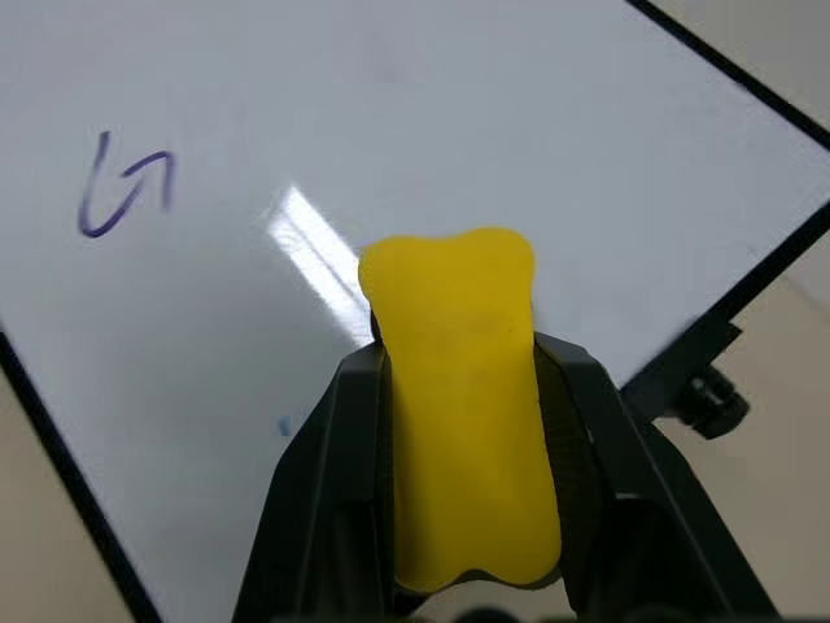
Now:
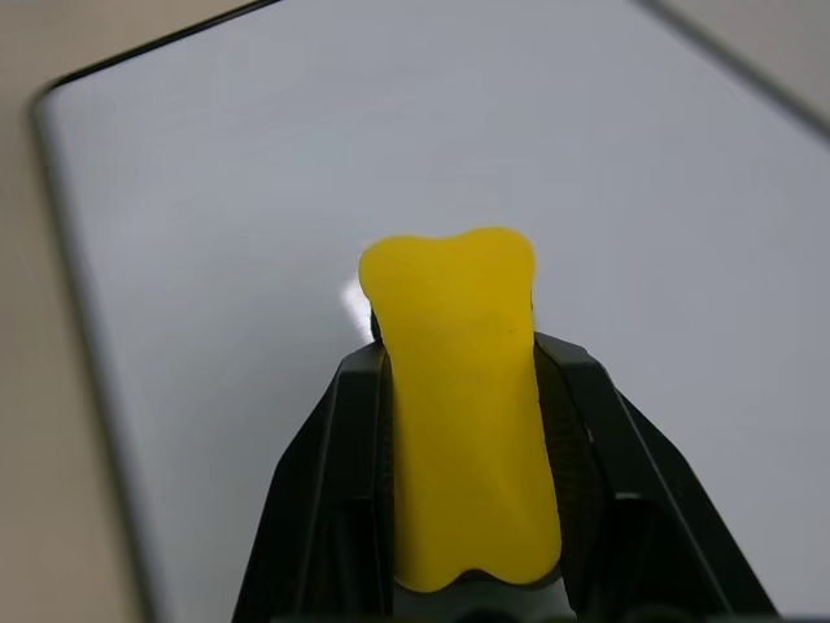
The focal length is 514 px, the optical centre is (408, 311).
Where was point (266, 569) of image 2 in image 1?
on the gripper
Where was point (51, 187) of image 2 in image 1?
out of view
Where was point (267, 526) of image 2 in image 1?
on the gripper
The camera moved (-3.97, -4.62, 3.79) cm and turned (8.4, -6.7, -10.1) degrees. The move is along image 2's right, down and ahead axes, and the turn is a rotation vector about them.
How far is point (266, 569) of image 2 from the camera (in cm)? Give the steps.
Same point in image 1: it moves with the camera, so can't triangulate
Estimated depth ~ 5.7 cm
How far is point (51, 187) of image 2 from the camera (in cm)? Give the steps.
Same point in image 1: out of view, so can't triangulate
Estimated depth ~ 15.2 cm
